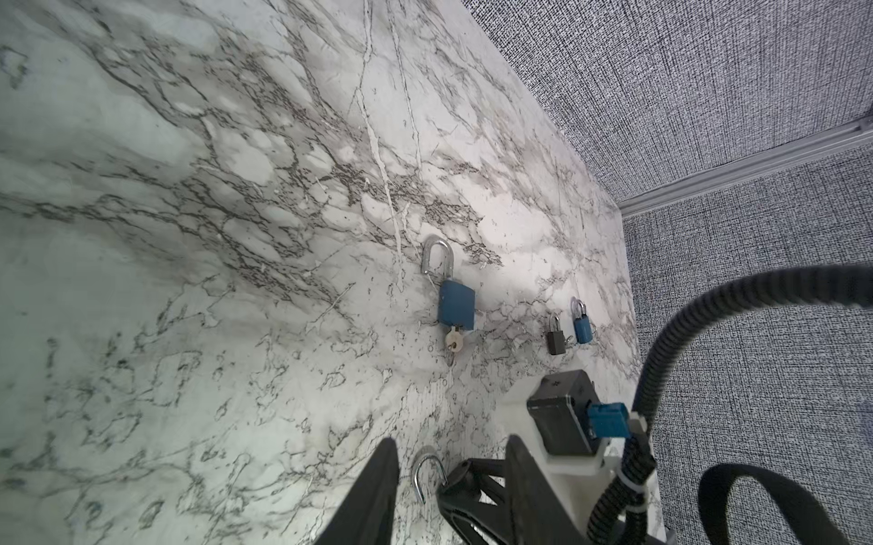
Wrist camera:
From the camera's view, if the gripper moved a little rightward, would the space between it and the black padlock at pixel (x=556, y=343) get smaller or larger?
smaller

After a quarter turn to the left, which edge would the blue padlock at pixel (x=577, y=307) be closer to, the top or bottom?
top

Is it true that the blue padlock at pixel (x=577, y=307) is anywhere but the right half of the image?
no

